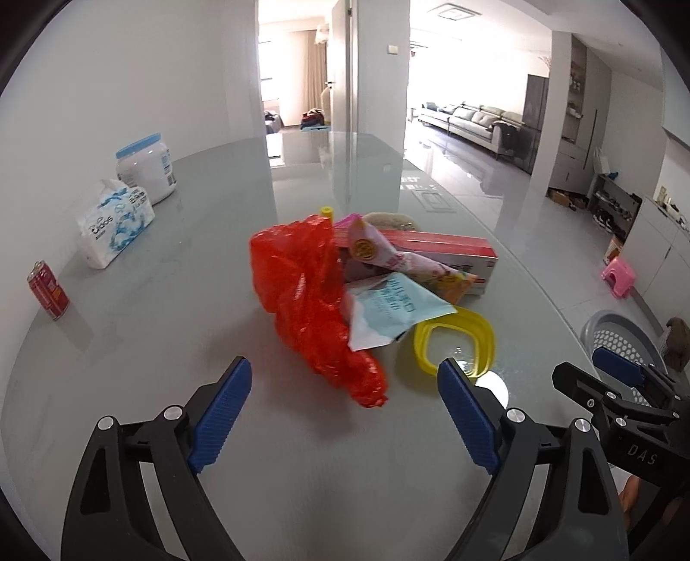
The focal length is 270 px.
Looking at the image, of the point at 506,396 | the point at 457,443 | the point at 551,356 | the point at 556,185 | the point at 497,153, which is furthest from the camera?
the point at 497,153

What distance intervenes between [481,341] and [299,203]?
34.1 cm

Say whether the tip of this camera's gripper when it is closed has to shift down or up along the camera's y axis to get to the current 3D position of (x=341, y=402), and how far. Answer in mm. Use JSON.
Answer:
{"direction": "down", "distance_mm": 50}

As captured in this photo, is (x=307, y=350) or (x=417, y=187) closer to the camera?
(x=307, y=350)

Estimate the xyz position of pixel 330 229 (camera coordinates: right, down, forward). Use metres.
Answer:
(-0.012, -0.044, 0.194)

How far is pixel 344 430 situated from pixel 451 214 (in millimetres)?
362

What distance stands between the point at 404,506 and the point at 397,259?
180 millimetres

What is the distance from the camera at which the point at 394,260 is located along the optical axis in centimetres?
19.8

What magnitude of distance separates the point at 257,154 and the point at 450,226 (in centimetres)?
61.3

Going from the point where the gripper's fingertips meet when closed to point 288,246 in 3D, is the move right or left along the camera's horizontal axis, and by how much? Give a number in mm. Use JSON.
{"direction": "left", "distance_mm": 37}

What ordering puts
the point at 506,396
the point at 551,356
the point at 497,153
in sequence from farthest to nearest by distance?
the point at 497,153, the point at 551,356, the point at 506,396

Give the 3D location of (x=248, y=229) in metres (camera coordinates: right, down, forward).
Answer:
(-0.142, -0.086, 0.360)

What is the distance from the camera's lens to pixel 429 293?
0.186 m

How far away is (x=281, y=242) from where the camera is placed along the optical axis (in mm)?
166

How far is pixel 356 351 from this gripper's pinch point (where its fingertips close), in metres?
0.030

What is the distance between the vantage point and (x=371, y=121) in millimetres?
1875

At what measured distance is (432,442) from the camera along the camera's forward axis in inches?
6.24

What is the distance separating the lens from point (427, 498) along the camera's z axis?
128mm

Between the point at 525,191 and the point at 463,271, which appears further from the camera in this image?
the point at 525,191

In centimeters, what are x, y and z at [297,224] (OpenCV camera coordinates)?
(-3.5, -4.6, 18.4)

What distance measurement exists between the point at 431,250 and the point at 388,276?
5.7cm

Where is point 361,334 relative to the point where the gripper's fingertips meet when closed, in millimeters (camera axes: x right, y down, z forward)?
(10, -6, 36)

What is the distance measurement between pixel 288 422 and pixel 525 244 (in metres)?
2.143

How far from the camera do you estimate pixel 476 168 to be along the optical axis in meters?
2.958

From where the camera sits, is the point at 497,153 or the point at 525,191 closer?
the point at 525,191

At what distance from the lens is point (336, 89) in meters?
2.127

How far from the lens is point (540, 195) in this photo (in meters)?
2.529
